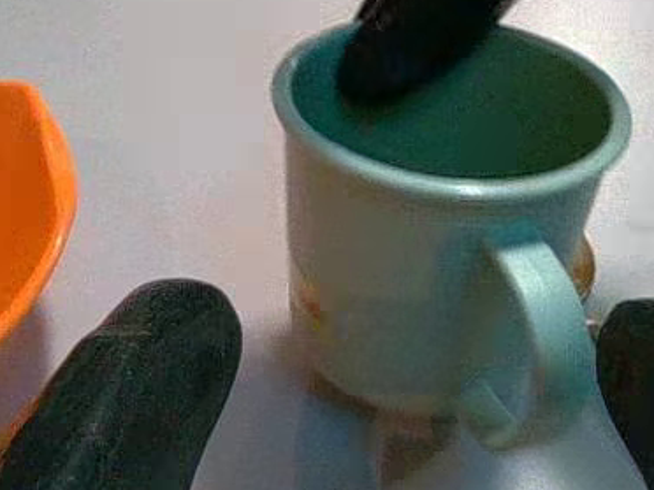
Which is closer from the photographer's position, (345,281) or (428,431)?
(345,281)

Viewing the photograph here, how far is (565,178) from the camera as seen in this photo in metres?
0.140

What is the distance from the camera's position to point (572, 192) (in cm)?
14.3

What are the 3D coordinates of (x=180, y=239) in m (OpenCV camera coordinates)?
(-0.055, -0.002, 0.271)

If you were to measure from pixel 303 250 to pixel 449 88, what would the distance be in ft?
0.218

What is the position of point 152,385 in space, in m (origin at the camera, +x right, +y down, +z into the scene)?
(-0.017, 0.014, 0.072)

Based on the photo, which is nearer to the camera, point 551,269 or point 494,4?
point 551,269

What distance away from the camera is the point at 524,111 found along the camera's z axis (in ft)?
0.640

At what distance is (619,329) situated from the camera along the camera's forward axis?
96 mm

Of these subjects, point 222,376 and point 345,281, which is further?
point 345,281

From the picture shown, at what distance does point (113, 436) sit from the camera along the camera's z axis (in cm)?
6.4

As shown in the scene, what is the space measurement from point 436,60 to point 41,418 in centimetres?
14.8

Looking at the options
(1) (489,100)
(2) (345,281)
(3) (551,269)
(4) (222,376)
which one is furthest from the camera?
(1) (489,100)

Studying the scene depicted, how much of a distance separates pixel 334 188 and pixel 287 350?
89 mm

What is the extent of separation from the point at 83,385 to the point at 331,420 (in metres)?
0.143

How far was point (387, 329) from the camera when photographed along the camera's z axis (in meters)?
0.168

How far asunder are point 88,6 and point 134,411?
439mm

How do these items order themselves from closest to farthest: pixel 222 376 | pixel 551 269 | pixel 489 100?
pixel 222 376
pixel 551 269
pixel 489 100

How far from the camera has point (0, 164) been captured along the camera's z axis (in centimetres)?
24.7

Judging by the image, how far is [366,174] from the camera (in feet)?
0.469

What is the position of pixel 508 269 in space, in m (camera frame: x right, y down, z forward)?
(0.036, 0.005, 0.138)

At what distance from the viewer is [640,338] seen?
0.090 meters

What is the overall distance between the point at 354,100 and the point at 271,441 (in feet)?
0.321
